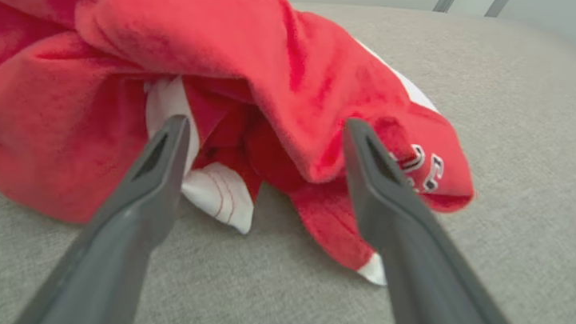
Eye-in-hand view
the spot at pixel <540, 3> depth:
93.1 centimetres
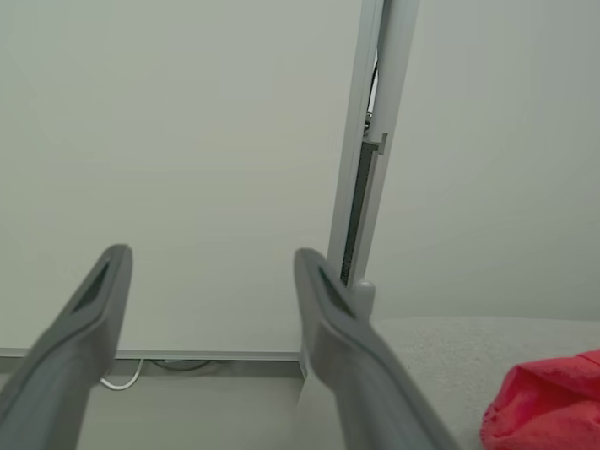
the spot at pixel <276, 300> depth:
75.8 centimetres
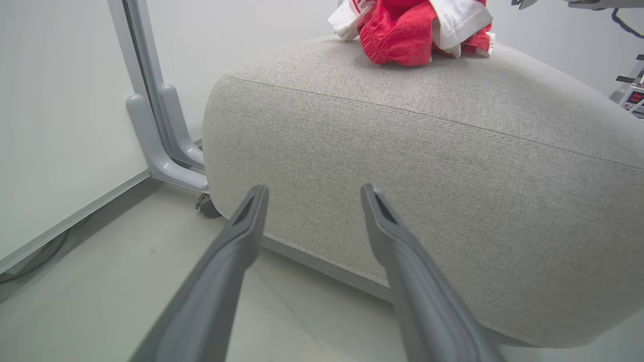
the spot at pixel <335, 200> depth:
27.9 centimetres
